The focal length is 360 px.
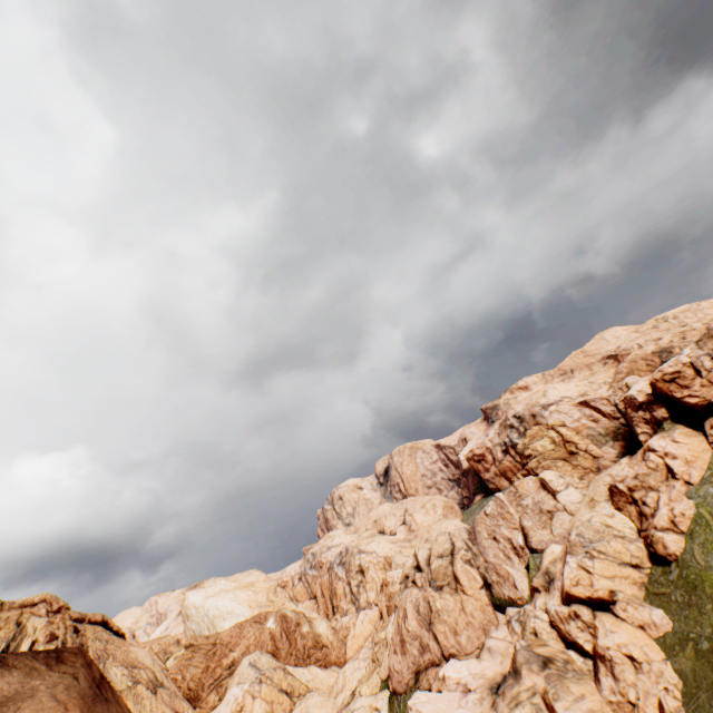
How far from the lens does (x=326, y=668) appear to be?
1976 inches

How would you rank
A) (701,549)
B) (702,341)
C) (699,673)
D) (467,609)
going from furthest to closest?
1. (467,609)
2. (702,341)
3. (701,549)
4. (699,673)

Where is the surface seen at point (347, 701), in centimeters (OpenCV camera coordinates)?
(-97, 3545, 3666)

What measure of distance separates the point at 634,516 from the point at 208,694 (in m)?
49.3

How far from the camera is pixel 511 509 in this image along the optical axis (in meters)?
33.6

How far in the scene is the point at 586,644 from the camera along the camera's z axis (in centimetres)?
2300

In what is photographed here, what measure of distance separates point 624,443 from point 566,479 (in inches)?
251

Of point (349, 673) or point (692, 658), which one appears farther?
point (349, 673)

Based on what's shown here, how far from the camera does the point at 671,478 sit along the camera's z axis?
2547 centimetres

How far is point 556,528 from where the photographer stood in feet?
104

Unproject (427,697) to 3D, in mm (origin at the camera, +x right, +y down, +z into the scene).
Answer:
(4877, 23541, 24578)

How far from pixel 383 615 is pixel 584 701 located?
147ft

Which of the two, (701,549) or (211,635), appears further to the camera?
(211,635)

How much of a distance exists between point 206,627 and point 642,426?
67719 mm

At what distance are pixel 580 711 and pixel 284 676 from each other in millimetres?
37522

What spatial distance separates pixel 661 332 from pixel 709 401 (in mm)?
64629

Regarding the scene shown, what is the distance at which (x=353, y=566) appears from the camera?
75625mm

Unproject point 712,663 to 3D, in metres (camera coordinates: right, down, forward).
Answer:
(17.38, 14.99, 17.41)

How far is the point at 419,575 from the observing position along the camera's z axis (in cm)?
3562

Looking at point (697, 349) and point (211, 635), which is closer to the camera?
point (697, 349)

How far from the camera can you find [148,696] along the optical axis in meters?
35.6

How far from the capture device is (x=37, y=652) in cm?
117

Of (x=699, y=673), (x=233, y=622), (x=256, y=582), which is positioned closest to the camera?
(x=699, y=673)
